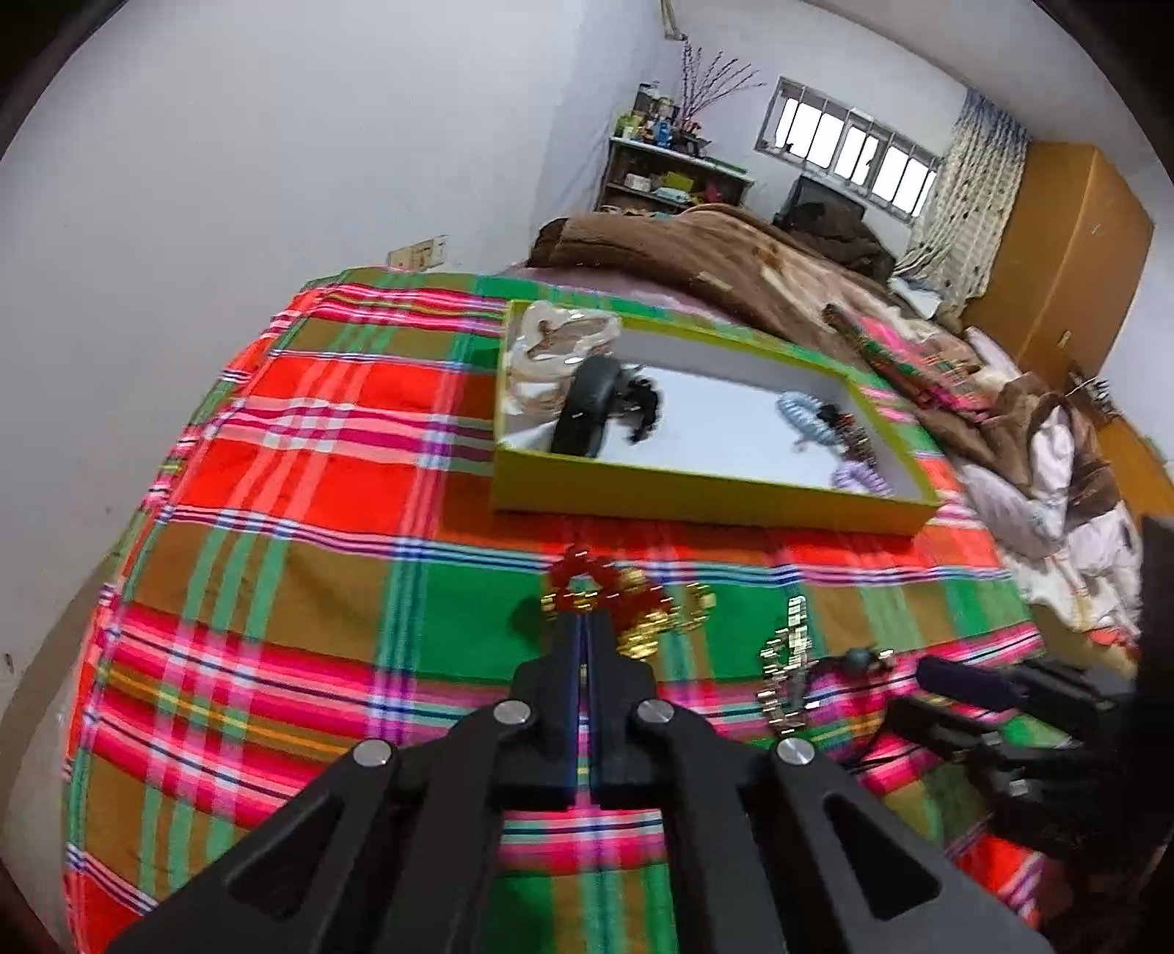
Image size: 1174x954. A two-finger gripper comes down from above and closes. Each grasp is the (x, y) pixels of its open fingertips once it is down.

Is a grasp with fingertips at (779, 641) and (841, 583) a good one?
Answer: No

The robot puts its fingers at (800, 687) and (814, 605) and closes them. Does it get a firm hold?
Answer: No

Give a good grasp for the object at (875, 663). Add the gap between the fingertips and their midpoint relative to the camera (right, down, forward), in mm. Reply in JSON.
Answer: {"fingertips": [[854, 636], [855, 698]], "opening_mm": 32, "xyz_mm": [121, 71, 163]}

